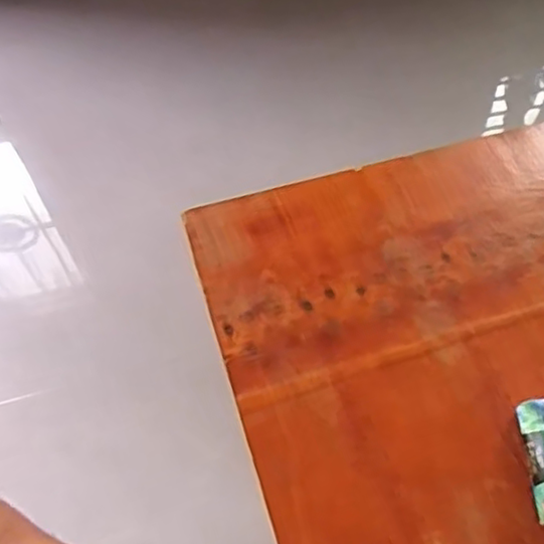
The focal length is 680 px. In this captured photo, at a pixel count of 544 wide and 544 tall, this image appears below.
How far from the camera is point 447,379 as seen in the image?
32.05 inches

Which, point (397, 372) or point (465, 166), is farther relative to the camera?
point (465, 166)

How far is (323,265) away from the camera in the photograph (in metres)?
0.910

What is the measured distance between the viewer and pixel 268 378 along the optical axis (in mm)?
834

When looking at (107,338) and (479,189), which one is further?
(107,338)

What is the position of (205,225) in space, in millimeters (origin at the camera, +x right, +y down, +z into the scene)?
(-85, -63, 939)

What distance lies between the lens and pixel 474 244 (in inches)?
36.31

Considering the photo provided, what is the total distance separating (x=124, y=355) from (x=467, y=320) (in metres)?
0.802

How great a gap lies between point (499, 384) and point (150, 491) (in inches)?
27.94

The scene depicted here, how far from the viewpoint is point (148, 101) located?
2024mm

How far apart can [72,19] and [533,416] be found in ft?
5.886

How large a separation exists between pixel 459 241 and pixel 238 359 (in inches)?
13.53

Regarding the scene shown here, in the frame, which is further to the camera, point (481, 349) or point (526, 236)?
point (526, 236)

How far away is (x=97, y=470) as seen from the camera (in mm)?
1296

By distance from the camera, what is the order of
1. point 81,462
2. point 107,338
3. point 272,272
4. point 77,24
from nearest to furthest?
point 272,272, point 81,462, point 107,338, point 77,24

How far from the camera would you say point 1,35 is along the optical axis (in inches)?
78.15

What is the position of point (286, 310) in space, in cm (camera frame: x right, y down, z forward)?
(2.1, 4.9, 88.2)

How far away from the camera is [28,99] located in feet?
6.438

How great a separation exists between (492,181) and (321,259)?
0.293 metres

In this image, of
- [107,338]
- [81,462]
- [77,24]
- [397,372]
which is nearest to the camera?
[397,372]

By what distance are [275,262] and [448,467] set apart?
342 mm

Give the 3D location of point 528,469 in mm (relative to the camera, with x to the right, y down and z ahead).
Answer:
(295, 228, 754)

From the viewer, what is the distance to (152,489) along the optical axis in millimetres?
1265
